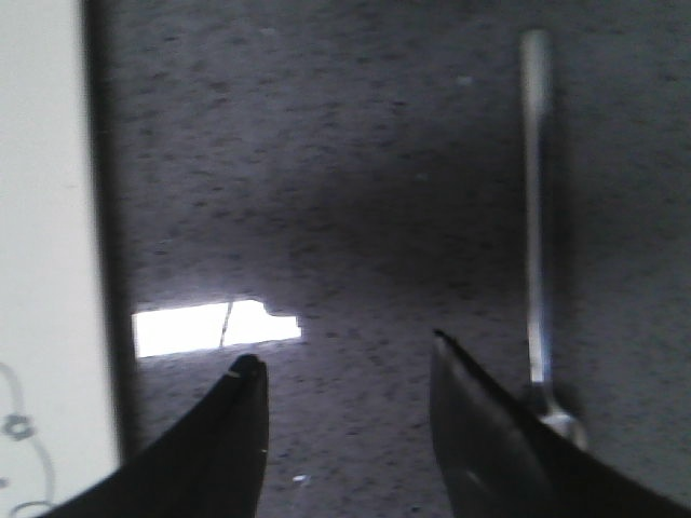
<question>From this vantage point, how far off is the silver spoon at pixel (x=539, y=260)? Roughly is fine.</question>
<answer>~21 centimetres.</answer>
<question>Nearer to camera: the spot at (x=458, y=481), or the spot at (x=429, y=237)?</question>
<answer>The spot at (x=458, y=481).</answer>
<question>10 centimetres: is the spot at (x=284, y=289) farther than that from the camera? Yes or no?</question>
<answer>Yes.</answer>
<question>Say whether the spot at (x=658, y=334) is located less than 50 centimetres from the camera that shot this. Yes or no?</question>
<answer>Yes.</answer>
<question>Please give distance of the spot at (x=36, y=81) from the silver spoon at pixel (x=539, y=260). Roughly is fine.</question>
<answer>~20 centimetres.</answer>
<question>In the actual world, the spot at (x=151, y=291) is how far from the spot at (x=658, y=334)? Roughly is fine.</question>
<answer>~20 centimetres.</answer>
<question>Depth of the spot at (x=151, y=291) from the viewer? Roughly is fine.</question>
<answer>~20 centimetres.</answer>
